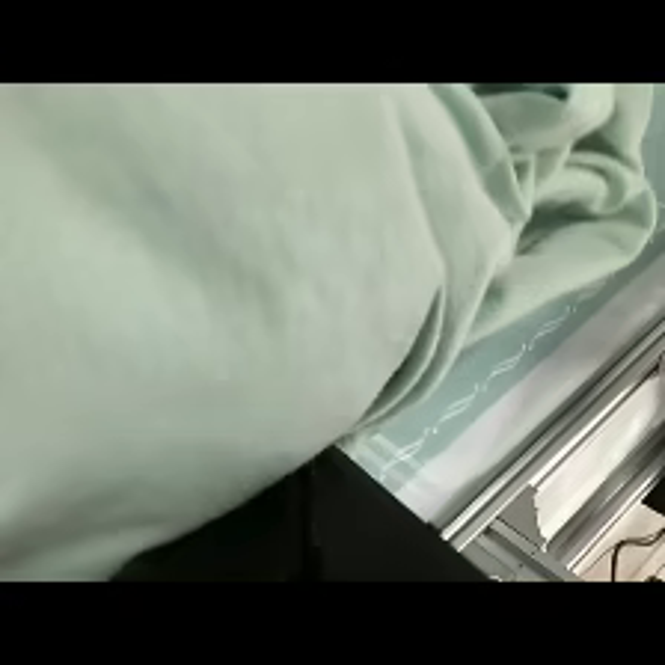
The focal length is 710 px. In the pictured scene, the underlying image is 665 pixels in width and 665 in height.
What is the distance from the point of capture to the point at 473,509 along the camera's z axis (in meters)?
0.379

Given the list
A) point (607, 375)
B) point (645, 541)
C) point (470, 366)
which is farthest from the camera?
point (645, 541)

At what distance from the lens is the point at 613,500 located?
514 mm

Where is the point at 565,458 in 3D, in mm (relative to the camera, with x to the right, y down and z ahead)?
(151, 68, 420)

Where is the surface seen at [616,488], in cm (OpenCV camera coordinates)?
(22.0, 10.4, 51.2)

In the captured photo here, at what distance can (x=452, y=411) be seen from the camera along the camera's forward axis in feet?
1.096

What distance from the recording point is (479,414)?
351 mm

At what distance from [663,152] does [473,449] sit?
0.581 ft

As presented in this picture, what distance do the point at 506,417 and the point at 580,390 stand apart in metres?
0.070

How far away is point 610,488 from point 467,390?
0.767 ft

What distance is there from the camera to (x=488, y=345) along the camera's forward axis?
12.98 inches

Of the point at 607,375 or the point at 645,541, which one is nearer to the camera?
the point at 607,375

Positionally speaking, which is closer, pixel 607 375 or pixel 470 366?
pixel 470 366

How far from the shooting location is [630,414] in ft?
1.539

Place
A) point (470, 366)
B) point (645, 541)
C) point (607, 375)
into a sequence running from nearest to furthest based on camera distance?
point (470, 366) < point (607, 375) < point (645, 541)

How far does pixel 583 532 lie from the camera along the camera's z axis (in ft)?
1.646

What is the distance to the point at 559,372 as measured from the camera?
38.6 cm

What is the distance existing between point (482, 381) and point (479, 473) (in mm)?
63

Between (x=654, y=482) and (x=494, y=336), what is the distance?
0.296 metres

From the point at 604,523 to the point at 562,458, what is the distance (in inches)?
5.05

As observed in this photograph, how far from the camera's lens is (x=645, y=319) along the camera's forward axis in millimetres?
430

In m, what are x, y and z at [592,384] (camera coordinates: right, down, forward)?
(0.166, 0.024, 0.419)
